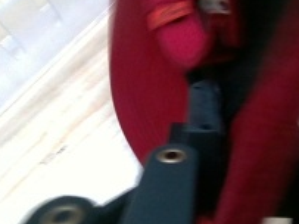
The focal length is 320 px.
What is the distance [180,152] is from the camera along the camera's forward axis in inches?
2.94

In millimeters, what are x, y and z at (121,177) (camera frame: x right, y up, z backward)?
(-20, -50, -259)

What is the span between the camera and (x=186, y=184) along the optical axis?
6.5 centimetres

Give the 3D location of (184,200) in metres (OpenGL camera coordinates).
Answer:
(0.007, -0.017, -0.061)

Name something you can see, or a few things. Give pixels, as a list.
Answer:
- small orange tag (169, 15)

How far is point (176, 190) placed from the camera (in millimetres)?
64

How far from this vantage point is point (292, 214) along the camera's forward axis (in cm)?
7.4

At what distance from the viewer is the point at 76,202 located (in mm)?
66

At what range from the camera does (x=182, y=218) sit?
0.06 meters

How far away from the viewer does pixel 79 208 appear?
0.07 m

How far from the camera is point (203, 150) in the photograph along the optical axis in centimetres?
8.1
